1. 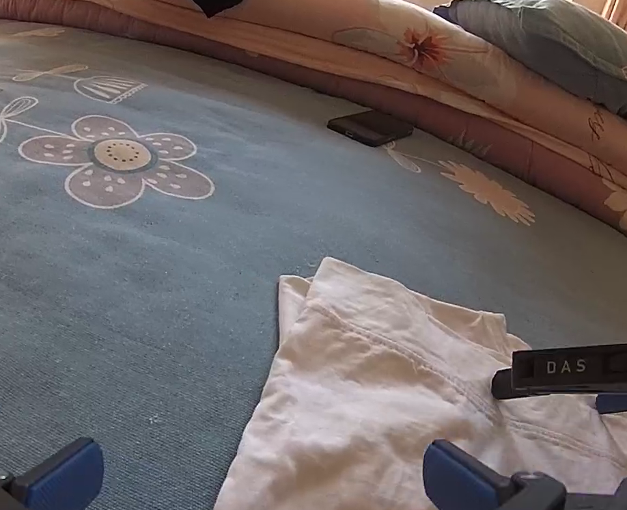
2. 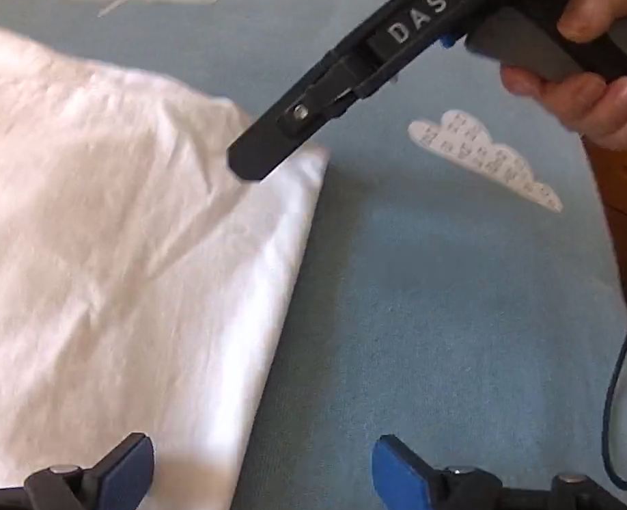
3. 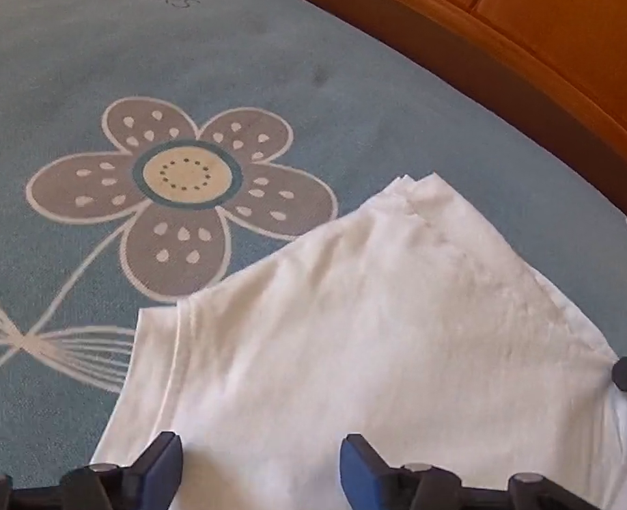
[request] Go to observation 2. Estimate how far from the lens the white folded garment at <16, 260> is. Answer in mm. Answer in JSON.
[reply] {"estimate_mm": 169}
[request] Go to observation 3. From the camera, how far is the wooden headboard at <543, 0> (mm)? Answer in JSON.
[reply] {"estimate_mm": 398}
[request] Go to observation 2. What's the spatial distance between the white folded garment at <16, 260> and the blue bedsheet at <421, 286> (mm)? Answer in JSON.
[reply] {"estimate_mm": 177}
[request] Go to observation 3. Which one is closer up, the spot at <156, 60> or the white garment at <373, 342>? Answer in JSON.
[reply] {"estimate": "white garment at <373, 342>"}
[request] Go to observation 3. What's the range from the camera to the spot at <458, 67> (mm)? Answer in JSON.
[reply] {"estimate_mm": 458}
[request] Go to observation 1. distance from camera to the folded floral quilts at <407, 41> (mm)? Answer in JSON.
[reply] {"estimate_mm": 763}
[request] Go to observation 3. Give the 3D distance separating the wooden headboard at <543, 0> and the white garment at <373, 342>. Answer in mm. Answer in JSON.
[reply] {"estimate_mm": 390}
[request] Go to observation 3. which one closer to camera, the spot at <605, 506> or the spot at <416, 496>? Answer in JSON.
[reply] {"estimate": "spot at <416, 496>"}
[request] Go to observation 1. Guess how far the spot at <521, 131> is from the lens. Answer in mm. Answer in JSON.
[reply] {"estimate_mm": 795}
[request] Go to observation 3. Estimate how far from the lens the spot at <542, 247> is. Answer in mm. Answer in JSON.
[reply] {"estimate_mm": 342}
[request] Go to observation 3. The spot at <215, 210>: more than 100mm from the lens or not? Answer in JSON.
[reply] {"estimate": true}
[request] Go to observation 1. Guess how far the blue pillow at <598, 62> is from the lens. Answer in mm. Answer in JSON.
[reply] {"estimate_mm": 681}
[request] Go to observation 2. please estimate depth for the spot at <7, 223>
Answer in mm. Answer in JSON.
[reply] {"estimate_mm": 176}
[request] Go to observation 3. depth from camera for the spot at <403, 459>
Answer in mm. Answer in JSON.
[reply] {"estimate_mm": 171}
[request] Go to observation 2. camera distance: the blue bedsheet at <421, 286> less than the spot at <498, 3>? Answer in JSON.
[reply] {"estimate": false}
